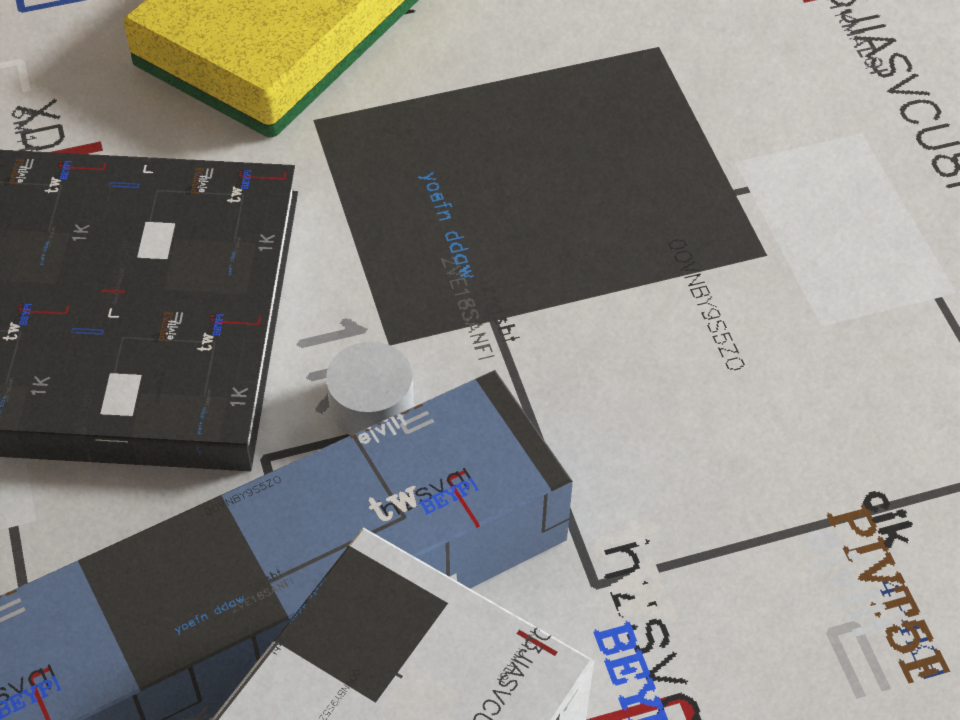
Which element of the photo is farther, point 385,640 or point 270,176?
point 270,176

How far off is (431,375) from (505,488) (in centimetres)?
8.1

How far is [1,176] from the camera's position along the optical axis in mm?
602

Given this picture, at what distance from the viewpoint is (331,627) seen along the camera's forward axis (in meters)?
0.43

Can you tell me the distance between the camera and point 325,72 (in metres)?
0.64

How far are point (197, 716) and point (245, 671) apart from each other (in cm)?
2.1

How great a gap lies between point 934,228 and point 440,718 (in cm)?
29.4

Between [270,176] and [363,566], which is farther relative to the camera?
[270,176]

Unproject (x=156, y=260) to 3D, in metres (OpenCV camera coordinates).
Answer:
(-0.111, -0.034, 0.580)

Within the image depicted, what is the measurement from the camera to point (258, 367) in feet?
1.81

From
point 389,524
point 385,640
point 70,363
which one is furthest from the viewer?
point 70,363

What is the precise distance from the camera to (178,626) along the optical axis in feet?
1.55

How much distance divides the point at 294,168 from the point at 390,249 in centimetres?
4.5

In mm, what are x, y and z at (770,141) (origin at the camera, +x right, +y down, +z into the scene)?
(110, -82, 635)

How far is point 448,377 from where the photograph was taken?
570mm

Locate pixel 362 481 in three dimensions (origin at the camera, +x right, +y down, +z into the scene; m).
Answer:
(-0.035, 0.036, 0.502)

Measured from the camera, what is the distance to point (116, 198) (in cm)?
59.6

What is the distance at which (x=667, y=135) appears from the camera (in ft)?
2.09

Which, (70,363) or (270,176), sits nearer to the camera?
(70,363)

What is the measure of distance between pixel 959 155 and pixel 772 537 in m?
0.19

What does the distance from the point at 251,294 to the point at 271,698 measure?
18.6cm

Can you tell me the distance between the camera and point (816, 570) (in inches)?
20.78

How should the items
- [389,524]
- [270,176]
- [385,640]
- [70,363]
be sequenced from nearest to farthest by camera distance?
1. [385,640]
2. [389,524]
3. [70,363]
4. [270,176]
